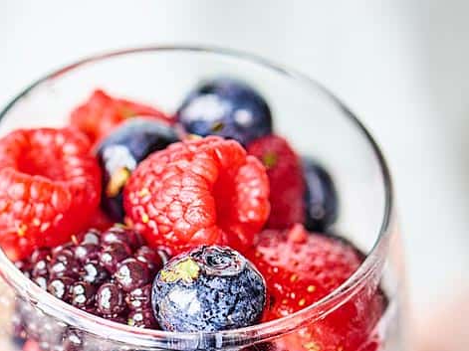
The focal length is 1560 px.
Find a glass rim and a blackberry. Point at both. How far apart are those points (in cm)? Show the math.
Glass rim: at (167, 336), depth ~ 24.2 cm
Blackberry: at (92, 290), depth ~ 25.0 cm
Offset in the image plane ~ 1.4 cm
Depth offset = 25.0 - 24.2 = 0.8 cm
Distance = sqrt(offset in the image plane**2 + depth offset**2) = sqrt(1.4**2 + 0.8**2) = 1.6 cm
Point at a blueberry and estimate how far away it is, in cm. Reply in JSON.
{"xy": [208, 291], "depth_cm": 24.1}
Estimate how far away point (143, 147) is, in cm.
27.4
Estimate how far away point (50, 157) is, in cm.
27.6
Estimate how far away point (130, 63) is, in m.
0.305
